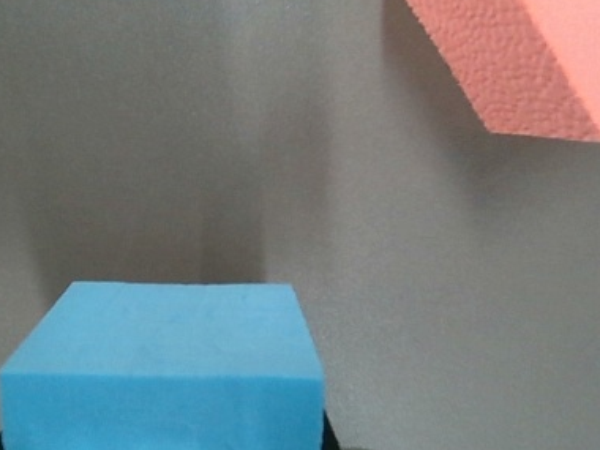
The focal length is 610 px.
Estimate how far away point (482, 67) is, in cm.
16.6
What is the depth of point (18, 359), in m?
0.111
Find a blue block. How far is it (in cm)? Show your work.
Pixel: (165, 403)
Edges: (3, 429), (321, 429)
Apparent size = 321 - 3 = 318 px
Physical size ≈ 5.6 cm
Depth = focal length × physical size / apparent size = 610 × 5.6 / 318 = 10.7 cm
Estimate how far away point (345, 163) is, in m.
0.193
